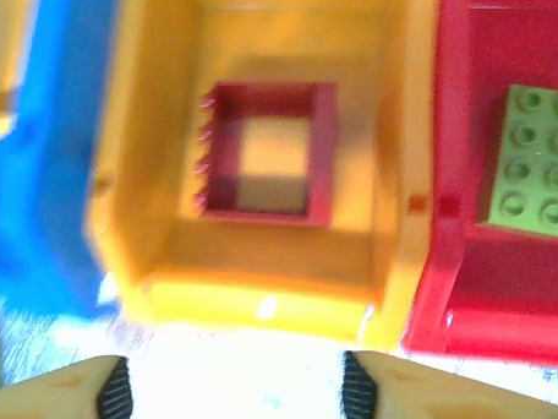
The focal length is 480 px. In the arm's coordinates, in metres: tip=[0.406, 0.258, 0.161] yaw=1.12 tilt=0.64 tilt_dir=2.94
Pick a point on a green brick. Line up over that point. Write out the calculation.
Green brick: pixel (537, 158)
Where the gripper would land: (281, 324)
Error right in the image ~ 0.113 m
Error up in the image ~ 0.068 m
Image right, in the arm's axes = (cos(yaw), sin(yaw)) = (cos(1.12), sin(1.12)) = (0.436, 0.900)
Image up, in the arm's axes = (-sin(yaw), cos(yaw)) = (-0.900, 0.436)
Move = error right * image right + error up * image up = 0.113 * (0.436, 0.900) + 0.068 * (-0.900, 0.436) = (-0.012, 0.131) m
Target = tip + move = (0.406, 0.258) + (-0.012, 0.131) = (0.394, 0.389) m
Length of the move = sqrt((-0.012)**2 + 0.131**2) = 0.132 m
Already lined up (within 0.02 m)? 0.132 >= 0.02, so no
